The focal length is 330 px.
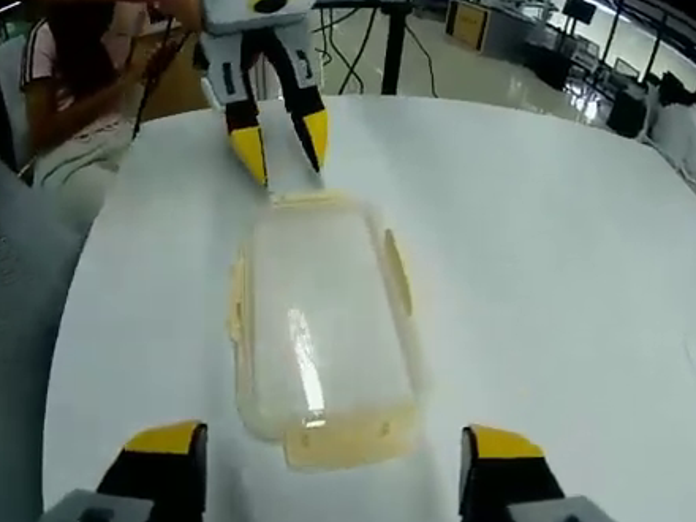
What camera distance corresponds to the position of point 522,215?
0.980ft

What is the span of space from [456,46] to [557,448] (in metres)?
4.618

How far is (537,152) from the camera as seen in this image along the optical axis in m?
0.396

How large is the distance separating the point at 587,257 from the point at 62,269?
49.2 centimetres

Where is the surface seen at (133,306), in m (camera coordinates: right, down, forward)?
(-0.153, 0.032, 0.202)

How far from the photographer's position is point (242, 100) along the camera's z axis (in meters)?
0.222

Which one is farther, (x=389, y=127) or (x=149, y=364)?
(x=389, y=127)

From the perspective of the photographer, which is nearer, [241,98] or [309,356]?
[309,356]

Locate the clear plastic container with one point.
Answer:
(315, 329)

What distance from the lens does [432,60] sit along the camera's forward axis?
2896 millimetres

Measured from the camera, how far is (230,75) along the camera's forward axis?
212mm

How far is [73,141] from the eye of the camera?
1.822 ft

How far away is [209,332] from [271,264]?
6.6 cm

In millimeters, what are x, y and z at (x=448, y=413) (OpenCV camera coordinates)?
(60, 89, 176)

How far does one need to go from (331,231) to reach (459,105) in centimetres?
35.4

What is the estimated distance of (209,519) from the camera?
0.124m

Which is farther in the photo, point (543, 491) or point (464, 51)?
point (464, 51)

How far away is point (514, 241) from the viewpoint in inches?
10.78
